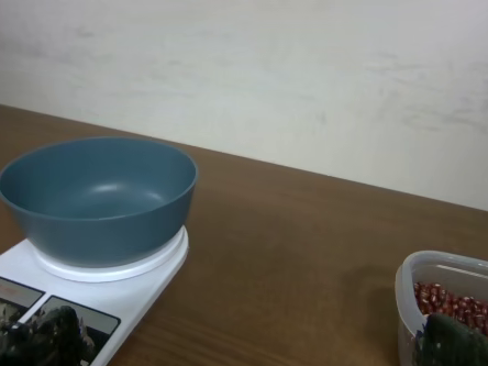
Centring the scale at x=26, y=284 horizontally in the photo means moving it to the right.
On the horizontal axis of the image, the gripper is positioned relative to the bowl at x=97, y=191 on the right.
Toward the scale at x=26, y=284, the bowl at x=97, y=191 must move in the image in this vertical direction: down.
